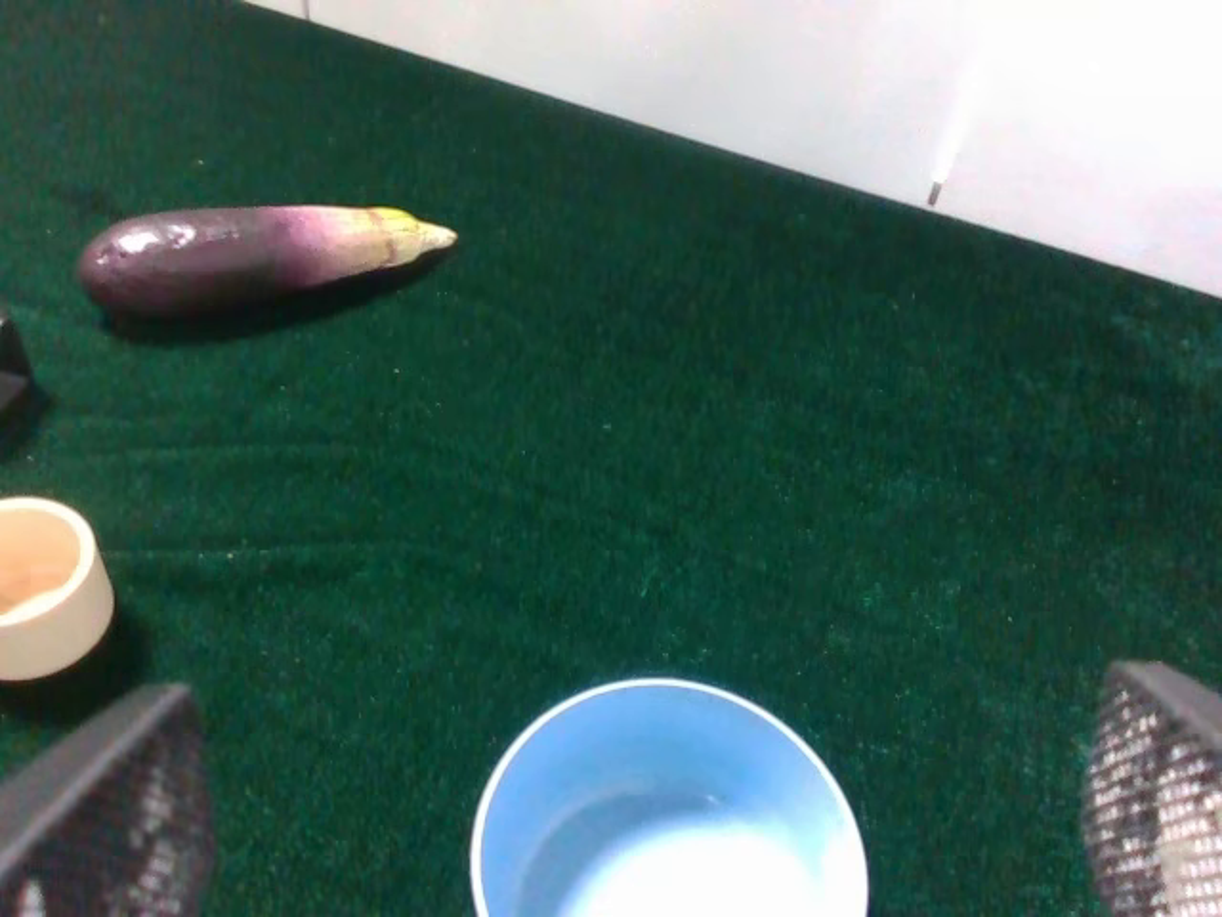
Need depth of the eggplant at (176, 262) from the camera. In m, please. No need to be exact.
That's 0.52 meters.
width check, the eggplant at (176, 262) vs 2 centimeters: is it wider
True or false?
True.
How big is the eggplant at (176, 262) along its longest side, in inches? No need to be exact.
Estimated 7 inches.
